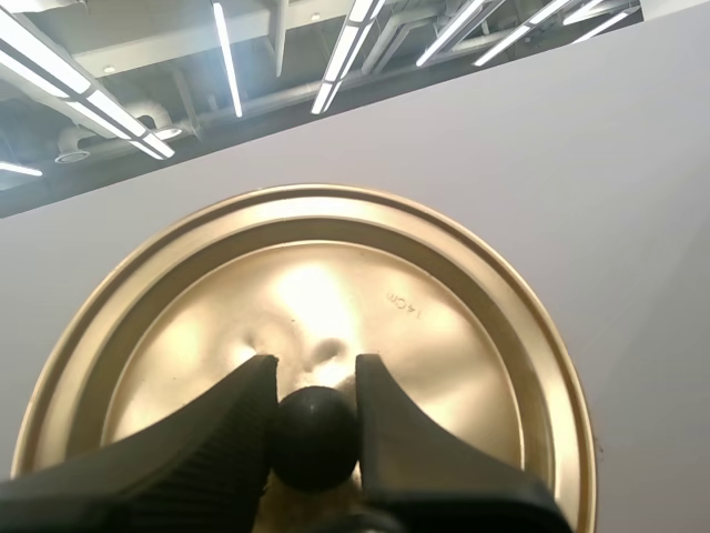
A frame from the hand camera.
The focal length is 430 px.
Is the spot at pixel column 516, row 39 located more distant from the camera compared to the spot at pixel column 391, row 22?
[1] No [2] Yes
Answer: 2
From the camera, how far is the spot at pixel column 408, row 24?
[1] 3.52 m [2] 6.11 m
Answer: 1
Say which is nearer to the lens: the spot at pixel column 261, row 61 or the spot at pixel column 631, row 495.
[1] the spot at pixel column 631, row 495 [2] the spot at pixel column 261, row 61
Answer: 1
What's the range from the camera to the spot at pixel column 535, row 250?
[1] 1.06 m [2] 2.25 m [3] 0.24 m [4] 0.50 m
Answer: 4
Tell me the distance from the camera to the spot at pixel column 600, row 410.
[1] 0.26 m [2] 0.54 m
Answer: 2
